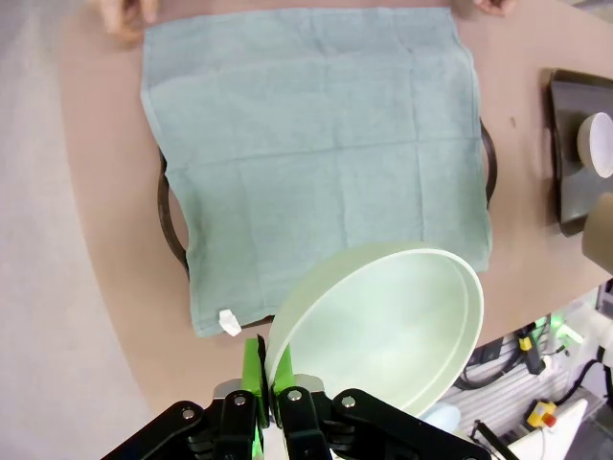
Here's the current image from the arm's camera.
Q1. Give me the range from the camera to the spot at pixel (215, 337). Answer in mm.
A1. Roughly 427 mm from the viewpoint.

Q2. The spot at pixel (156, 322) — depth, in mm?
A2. Close to 410 mm.

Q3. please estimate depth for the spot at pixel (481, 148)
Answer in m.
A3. 0.429 m from the camera.

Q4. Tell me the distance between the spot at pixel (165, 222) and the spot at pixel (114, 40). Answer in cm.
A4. I get 23.3 cm.

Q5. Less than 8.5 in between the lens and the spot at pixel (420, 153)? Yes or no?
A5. no

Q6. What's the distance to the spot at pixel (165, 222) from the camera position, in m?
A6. I'd say 0.353 m.

